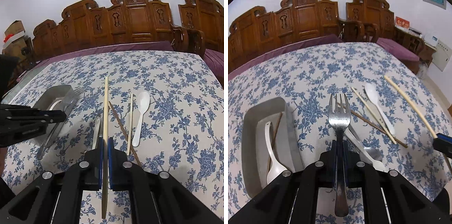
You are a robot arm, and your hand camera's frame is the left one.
How far from the camera would you say the surface at (185, 109) is?
1. 147 mm
2. 271 mm
3. 80 mm
2.
How far from the camera would you say the surface at (114, 75) is?
1. 664 mm
2. 450 mm
2.
How far from the camera would you say the surface at (124, 16) is?
1. 502 mm
2. 136 mm
3. 262 mm
4. 962 mm
4.
How far from the camera would you say the surface at (12, 124) is?
1. 101 mm
2. 46 mm
1.
How far from the camera would you say the surface at (128, 195) is?
1. 171 mm
2. 287 mm
1.
How far from the camera would you say the surface at (98, 18) is?
1. 1051 mm
2. 1663 mm
1.
Is it more than 240 mm from the camera to the surface at (71, 101)?
1. Yes
2. No
1.
In three-dimensional space, how far apart are the surface at (185, 109) and the surface at (98, 18)?
1. 1361 mm
2. 685 mm
1.
